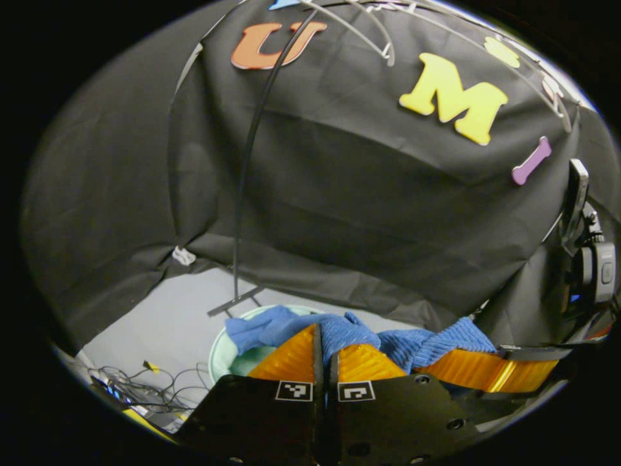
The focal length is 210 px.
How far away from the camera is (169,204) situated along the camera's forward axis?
2.454 ft

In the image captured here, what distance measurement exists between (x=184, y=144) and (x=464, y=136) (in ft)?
3.193

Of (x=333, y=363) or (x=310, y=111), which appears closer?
(x=333, y=363)

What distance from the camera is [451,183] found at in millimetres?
532

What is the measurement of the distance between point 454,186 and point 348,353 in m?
0.672

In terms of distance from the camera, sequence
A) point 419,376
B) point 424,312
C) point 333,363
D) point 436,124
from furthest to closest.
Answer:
point 424,312 > point 436,124 > point 333,363 > point 419,376

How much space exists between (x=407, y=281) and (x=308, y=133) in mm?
799

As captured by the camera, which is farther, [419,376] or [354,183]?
[354,183]

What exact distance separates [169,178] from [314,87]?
2.194ft

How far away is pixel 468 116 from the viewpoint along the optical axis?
0.382 m

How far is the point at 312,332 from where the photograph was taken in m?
0.120

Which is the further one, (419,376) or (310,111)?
(310,111)

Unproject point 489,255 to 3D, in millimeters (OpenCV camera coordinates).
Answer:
(735, 101, 614)

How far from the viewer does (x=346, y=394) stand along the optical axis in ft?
0.181

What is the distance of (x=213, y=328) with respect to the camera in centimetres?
75.2

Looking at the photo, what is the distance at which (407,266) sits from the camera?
2.580ft

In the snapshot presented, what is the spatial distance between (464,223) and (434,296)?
0.473 metres

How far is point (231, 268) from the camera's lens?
1031 mm

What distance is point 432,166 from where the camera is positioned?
1.701 ft

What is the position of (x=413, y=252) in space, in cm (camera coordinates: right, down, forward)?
(40.2, 8.7, 73.3)

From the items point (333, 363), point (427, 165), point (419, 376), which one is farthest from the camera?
point (427, 165)

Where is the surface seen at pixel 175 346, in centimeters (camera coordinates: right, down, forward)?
(-60.0, 54.1, 61.8)

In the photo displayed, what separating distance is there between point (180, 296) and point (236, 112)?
931mm
